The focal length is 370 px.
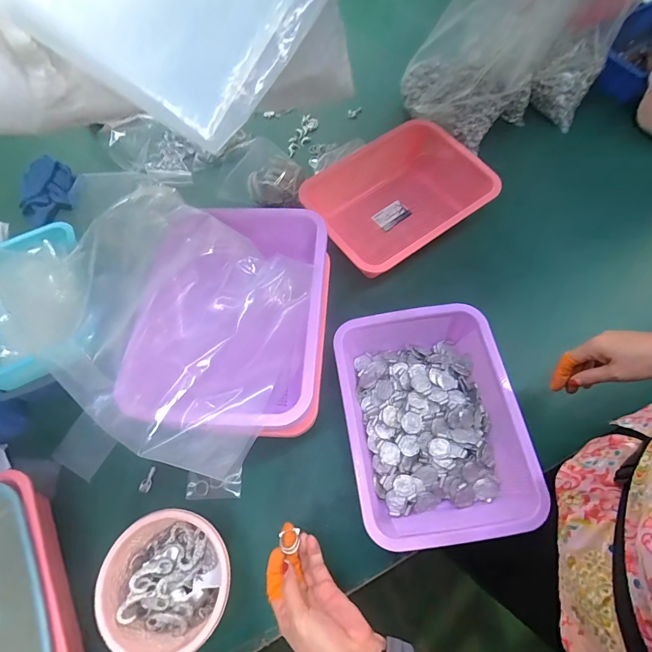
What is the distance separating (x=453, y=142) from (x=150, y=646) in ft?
2.989

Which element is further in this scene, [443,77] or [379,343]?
[443,77]

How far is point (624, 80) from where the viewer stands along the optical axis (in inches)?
32.99

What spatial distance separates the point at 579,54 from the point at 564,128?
5.29 inches

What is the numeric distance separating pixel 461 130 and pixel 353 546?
0.818m

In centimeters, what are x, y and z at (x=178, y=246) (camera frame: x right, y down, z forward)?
(-20.9, -11.2, 52.8)

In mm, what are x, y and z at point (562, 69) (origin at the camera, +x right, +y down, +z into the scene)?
(500, -542, 819)

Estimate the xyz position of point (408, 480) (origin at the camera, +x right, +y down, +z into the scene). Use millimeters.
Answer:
(115, 217, 516)

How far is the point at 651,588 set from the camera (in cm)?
21.2

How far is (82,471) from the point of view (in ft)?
1.850

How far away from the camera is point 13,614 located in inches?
18.49

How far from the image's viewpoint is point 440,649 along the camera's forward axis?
1.072 meters

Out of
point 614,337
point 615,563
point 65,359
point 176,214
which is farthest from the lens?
point 176,214

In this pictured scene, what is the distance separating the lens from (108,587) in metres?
0.425

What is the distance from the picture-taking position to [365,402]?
0.560 metres

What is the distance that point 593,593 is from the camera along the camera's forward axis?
1.082ft

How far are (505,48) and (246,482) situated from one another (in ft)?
3.114

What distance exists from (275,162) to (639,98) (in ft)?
2.646

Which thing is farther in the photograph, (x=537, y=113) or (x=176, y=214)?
(x=537, y=113)

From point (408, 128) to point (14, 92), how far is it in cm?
66.5

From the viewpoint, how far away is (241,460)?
0.555 metres

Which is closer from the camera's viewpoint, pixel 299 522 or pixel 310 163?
pixel 299 522

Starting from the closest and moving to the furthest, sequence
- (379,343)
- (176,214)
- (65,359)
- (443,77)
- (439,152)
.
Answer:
(65,359), (176,214), (379,343), (439,152), (443,77)
